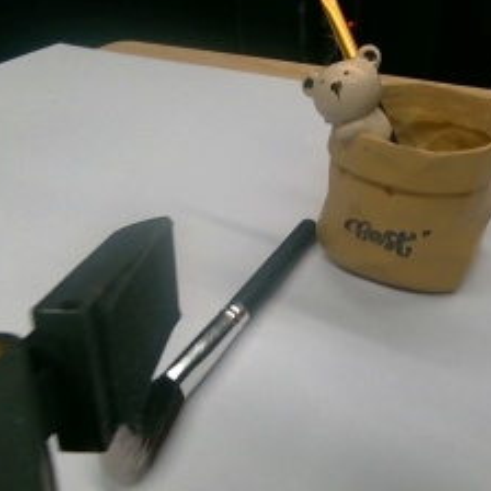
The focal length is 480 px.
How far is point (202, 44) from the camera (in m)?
1.575
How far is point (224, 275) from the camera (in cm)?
24.6
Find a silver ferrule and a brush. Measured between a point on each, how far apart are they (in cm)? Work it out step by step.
Silver ferrule: at (191, 367), depth ≈ 18.8 cm
Brush: at (130, 454), depth ≈ 16.1 cm
Difference in the image plane ≈ 2.7 cm
Depth difference = 18.8 - 16.1 = 2.7 cm
Total distance = √(difference in the image plane² + depth difference²) = √(2.7² + 2.7²) = 3.8 cm
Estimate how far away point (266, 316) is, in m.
0.221
